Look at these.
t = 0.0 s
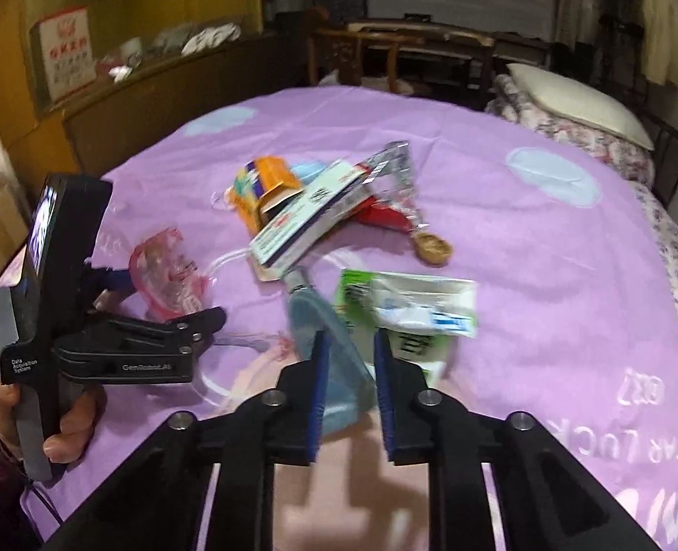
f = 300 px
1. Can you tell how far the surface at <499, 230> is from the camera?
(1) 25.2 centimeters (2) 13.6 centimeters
1
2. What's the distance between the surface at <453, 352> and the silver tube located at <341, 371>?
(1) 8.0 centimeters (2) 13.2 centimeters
1
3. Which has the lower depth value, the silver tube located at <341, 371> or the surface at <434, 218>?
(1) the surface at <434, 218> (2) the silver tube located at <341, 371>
2
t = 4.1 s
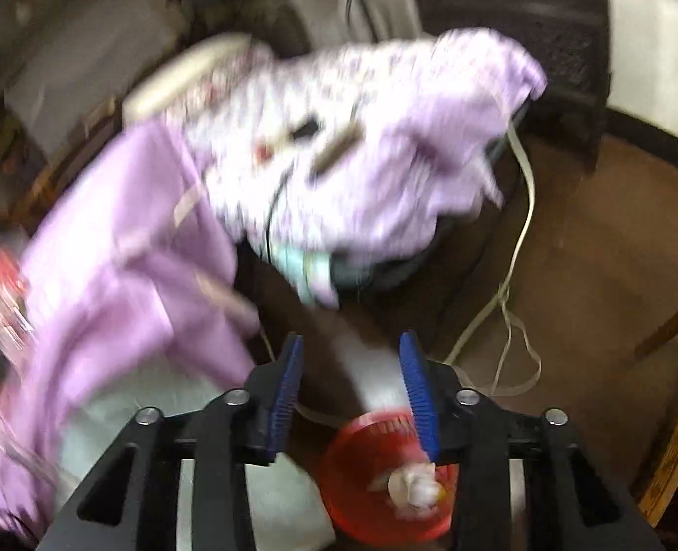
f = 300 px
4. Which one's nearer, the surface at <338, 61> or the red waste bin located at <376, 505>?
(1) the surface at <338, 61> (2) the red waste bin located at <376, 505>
2
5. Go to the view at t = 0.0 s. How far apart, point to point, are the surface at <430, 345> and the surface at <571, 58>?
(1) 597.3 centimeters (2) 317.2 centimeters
2
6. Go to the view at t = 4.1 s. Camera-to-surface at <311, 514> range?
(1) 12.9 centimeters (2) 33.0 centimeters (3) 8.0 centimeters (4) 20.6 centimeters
4
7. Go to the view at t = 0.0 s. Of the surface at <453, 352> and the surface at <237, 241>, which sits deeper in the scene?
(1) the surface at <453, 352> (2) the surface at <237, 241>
2
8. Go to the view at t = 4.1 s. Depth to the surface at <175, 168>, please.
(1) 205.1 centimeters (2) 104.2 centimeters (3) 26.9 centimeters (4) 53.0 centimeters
4
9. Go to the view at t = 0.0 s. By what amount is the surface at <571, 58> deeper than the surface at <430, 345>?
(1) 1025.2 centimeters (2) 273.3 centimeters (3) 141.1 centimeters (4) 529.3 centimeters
3
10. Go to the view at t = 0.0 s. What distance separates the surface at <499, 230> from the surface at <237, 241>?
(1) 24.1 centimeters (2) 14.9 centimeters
1
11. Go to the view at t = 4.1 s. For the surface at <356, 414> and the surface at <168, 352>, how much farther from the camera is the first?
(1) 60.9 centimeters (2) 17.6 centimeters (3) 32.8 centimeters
3
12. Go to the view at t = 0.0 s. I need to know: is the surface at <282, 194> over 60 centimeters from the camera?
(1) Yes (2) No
2
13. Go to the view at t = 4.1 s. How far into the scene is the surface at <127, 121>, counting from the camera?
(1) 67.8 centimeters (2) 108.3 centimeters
2
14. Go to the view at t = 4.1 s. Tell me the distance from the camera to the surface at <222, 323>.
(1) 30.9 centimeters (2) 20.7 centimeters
1
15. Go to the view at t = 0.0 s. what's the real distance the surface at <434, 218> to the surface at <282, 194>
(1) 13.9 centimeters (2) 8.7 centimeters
1
